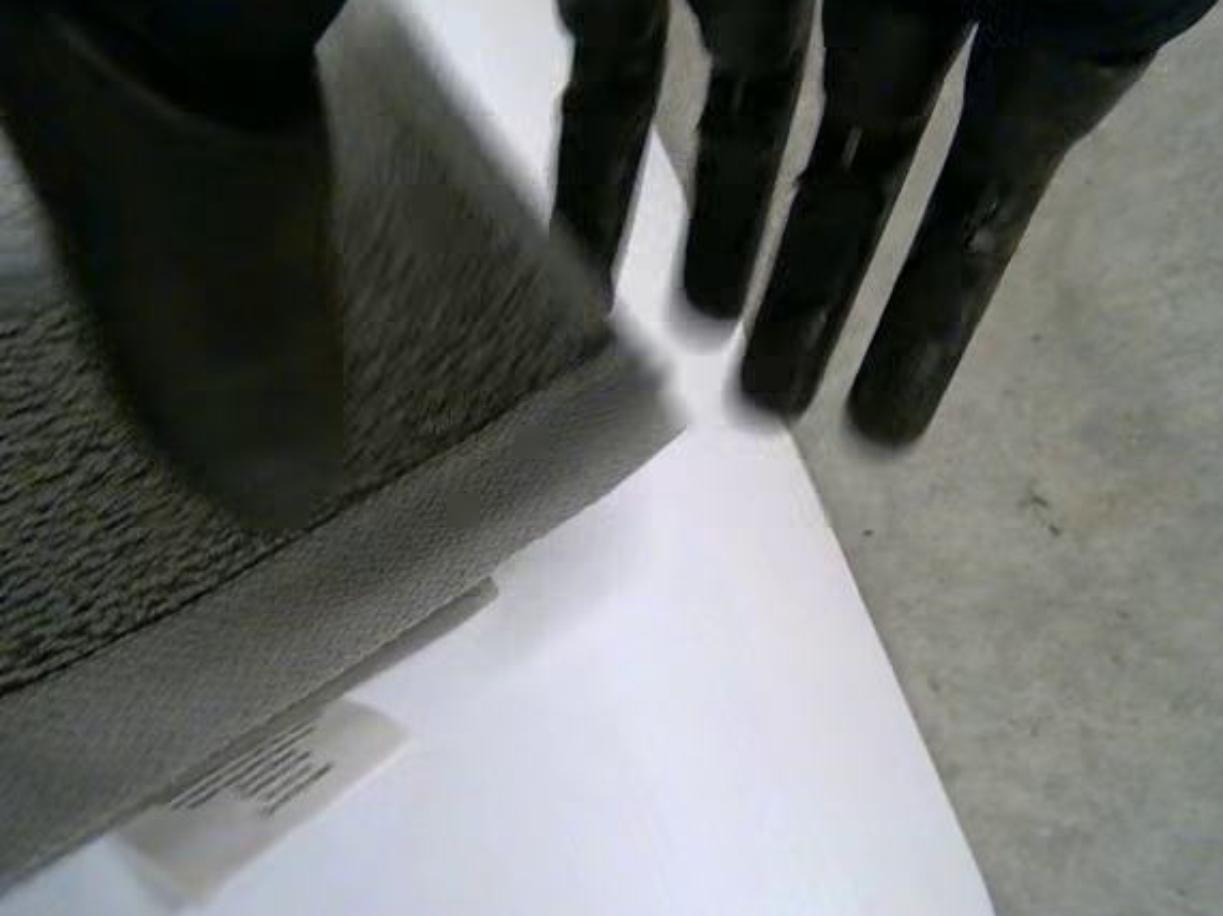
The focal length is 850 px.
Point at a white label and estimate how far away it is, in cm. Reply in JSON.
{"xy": [252, 781], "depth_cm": 15.1}
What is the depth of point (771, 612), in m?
0.37
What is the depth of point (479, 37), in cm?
35.1
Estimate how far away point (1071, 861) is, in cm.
46.6
